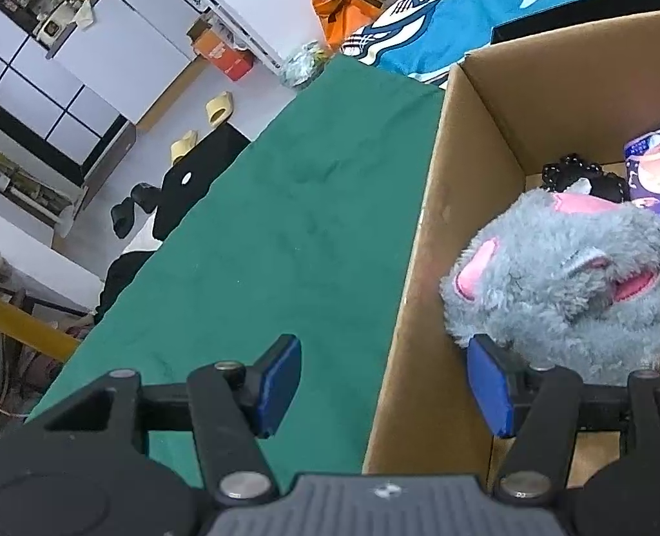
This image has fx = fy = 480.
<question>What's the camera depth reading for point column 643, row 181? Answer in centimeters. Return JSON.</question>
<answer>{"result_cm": 18.4}</answer>
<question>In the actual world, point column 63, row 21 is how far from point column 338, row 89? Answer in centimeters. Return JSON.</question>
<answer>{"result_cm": 226.1}</answer>
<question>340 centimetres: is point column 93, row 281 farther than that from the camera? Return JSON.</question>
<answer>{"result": false}</answer>
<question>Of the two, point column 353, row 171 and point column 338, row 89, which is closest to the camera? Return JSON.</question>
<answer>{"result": "point column 353, row 171"}</answer>
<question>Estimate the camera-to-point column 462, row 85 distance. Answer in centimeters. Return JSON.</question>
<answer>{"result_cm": 20.5}</answer>
